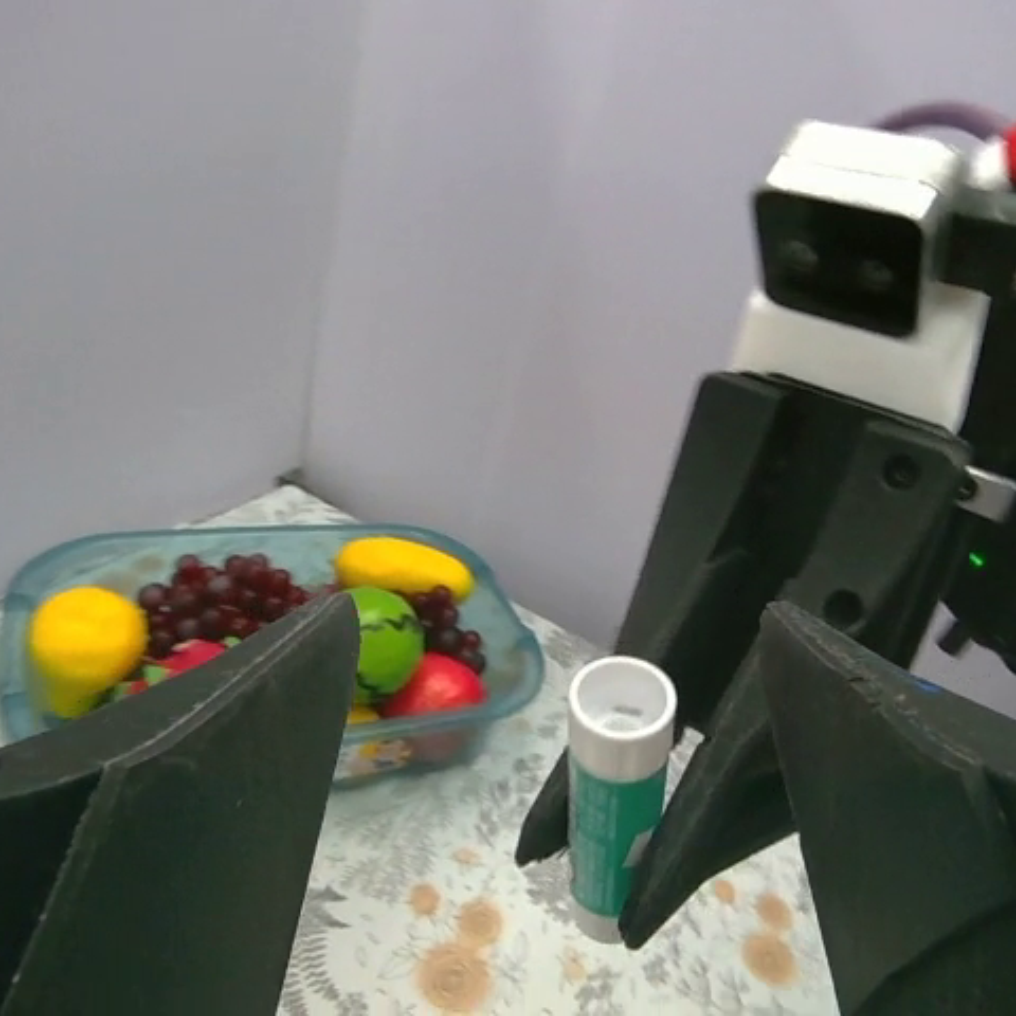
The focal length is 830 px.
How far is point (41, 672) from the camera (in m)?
0.531
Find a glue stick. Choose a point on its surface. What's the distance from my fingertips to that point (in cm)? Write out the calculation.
Where the fingertips would meet: at (555, 616), depth: about 14.9 cm
Glue stick: at (625, 699), depth: about 15.5 cm
Ahead = object depth - fingertip depth = 15.5 - 14.9 = 0.6 cm
Right of the fingertips: about 1.3 cm
Down from the fingertips: about 1.6 cm
Total distance = sqrt(ahead^2 + right^2 + down^2) = sqrt(0.6^2 + 1.3^2 + 1.6^2) = 2.1 cm
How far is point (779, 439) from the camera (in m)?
0.201
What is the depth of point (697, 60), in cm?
65.4
